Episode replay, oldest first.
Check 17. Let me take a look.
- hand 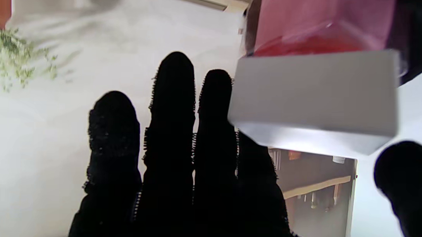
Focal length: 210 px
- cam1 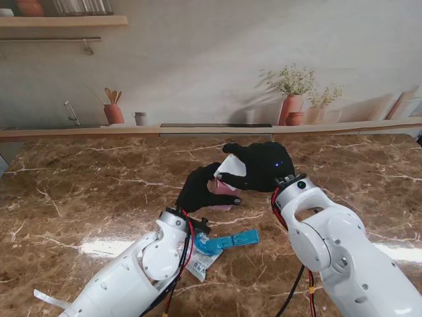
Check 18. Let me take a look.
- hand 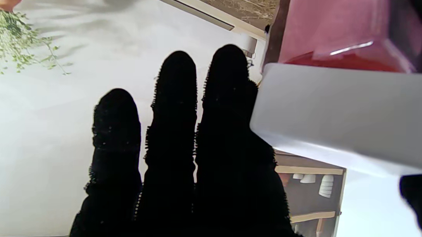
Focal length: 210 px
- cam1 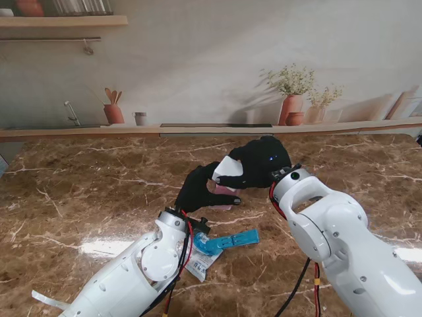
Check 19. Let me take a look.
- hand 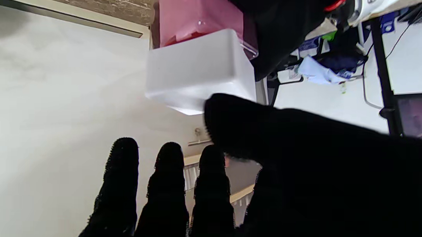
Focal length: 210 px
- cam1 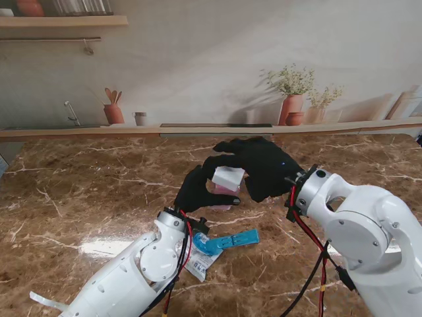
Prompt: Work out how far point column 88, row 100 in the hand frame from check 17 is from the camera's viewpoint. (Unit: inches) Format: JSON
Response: {"estimate_in": 20.6}

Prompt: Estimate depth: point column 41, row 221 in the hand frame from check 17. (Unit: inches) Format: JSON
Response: {"estimate_in": 19.8}

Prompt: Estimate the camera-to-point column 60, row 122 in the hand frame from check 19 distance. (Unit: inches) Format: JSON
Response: {"estimate_in": 20.9}

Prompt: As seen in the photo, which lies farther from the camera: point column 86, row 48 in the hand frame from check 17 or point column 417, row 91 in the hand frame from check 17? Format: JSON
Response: {"estimate": "point column 417, row 91 in the hand frame from check 17"}

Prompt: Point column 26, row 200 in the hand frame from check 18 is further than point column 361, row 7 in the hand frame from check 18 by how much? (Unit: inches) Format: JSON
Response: {"estimate_in": 15.9}

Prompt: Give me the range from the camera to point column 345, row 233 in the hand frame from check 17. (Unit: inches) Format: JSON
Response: {"estimate_in": 41.0}

